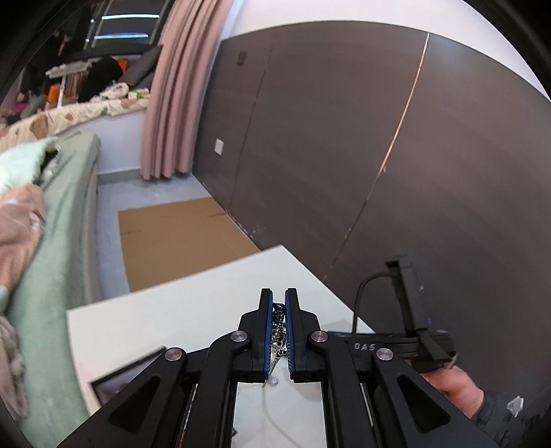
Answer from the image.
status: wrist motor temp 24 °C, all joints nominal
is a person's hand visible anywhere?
Yes, at the lower right.
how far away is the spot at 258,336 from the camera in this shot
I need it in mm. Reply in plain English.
Estimated at 80 millimeters.
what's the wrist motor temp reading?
24 °C
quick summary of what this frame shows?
A wide-angle view of a bedroom with a white table, a bed on the left and dark wall panels, with black gripper fingers in front and a hand holding another black device on the right.
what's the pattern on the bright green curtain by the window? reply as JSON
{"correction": "the curtain is pinkish, not bright green", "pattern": "no clear pattern, just vertical folds"}
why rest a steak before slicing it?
Resting helps the meat hold on to its juices when you cut it.
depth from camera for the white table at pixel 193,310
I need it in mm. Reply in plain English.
It's 282 millimeters away.
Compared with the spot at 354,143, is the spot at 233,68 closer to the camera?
Nope.
